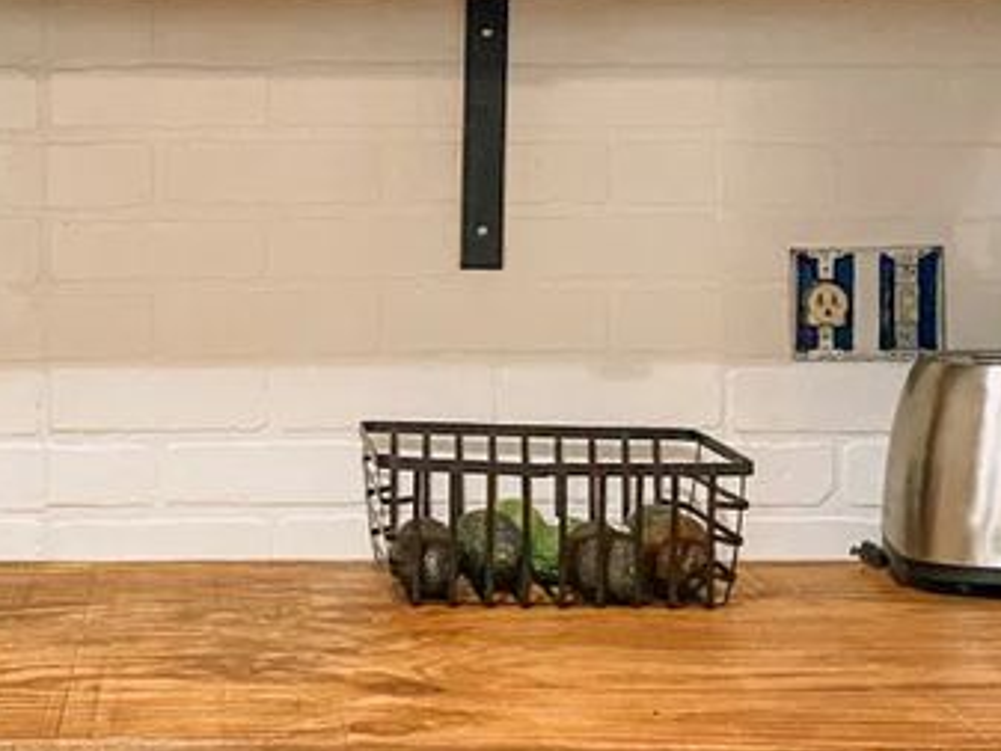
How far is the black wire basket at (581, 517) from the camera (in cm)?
202.9
